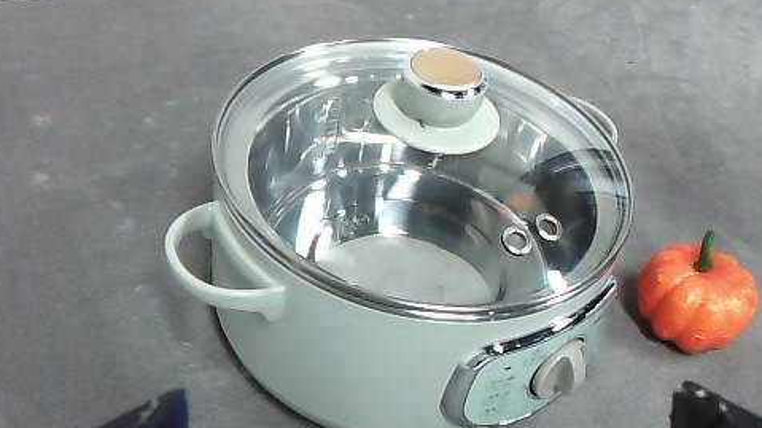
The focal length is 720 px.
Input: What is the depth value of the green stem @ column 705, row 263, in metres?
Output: 0.511 metres.
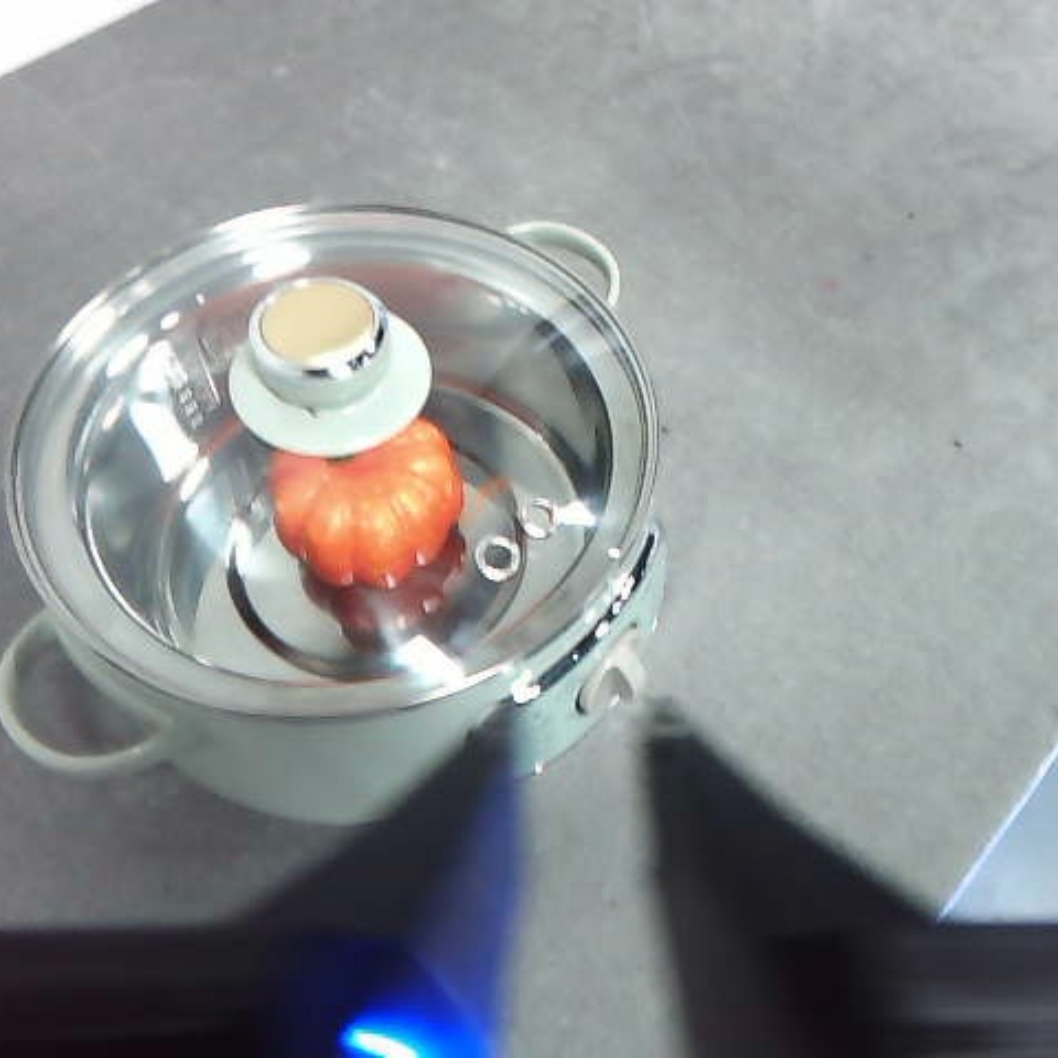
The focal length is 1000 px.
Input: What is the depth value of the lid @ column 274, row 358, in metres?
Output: 0.332 metres.
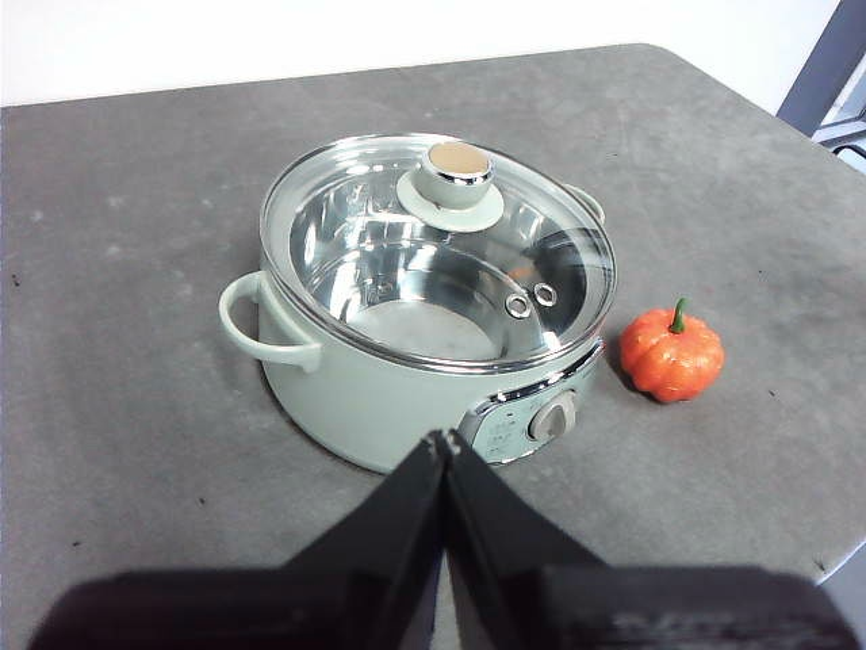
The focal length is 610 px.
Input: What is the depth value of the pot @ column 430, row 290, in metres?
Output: 0.529 metres.
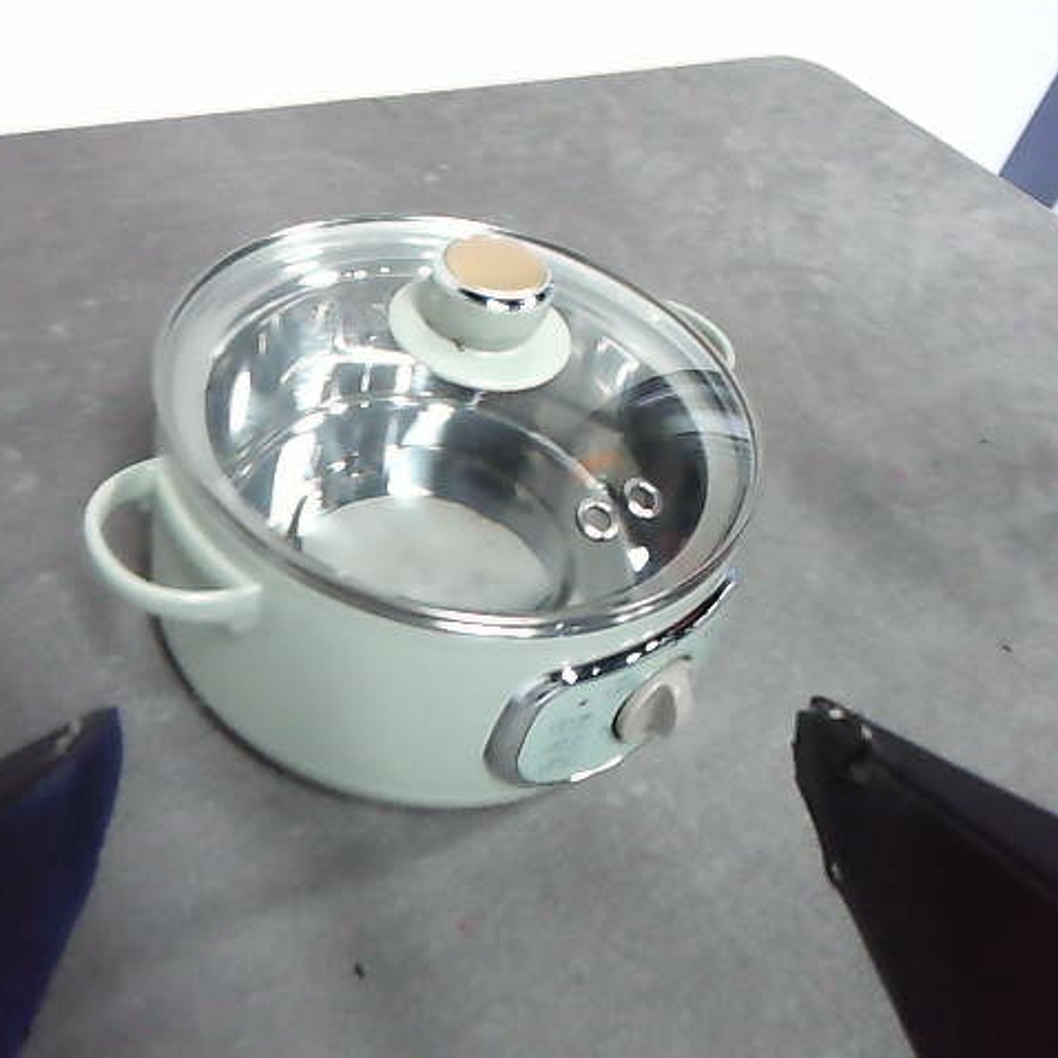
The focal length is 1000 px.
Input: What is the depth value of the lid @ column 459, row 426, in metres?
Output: 0.488 metres.
